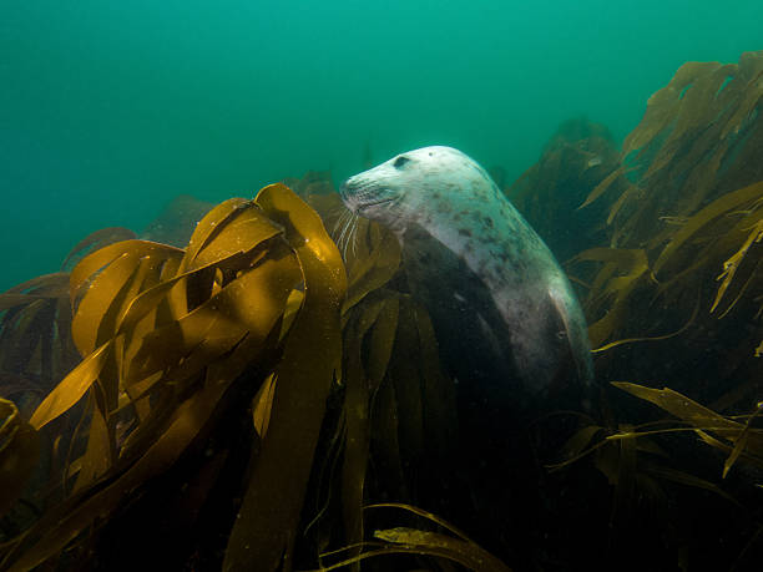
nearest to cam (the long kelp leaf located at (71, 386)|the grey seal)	The long kelp leaf.
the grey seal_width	0.40 meters.
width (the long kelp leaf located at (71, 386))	0.05 meters.
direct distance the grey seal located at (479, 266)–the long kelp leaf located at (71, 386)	1.06 meters.
